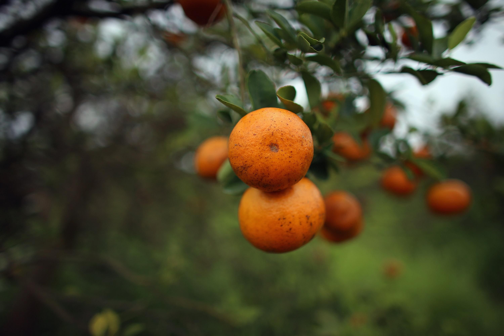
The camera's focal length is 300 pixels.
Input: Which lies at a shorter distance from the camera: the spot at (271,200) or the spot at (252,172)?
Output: spot at (252,172)
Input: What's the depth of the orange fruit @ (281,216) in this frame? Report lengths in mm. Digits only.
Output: 218
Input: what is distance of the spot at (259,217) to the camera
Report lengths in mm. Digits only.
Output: 221
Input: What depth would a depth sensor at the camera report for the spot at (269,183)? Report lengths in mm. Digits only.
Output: 196
